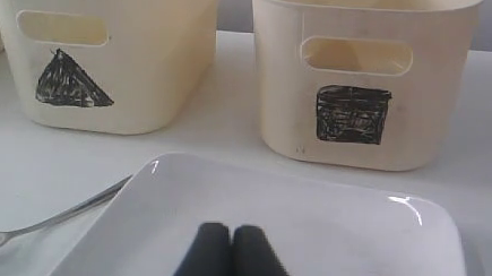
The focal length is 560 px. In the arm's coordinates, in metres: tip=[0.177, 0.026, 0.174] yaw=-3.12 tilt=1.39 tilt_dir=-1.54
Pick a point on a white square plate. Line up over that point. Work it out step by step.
White square plate: at (345, 238)
Going straight down, the gripper lands: below the image
Offset right in the image ≈ 0.072 m
Offset up in the image ≈ 0.195 m
Image right, in the arm's axes = (cos(yaw), sin(yaw)) = (cos(-3.12), sin(-3.12)) = (-1.000, -0.022)
Image up, in the arm's axes = (-sin(yaw), cos(yaw)) = (0.022, -1.000)
Move = offset right * image right + offset up * image up = 0.072 * (-1.000, -0.022) + 0.195 * (0.022, -1.000) = (-0.068, -0.197) m
Target = tip + move = (0.177, 0.026) + (-0.068, -0.197) = (0.109, -0.171) m
Distance to move = sqrt((-0.068)^2 + (-0.197)^2) = 0.208 m
Already lined up (within 0.02 m)? 0.208 >= 0.02, so no
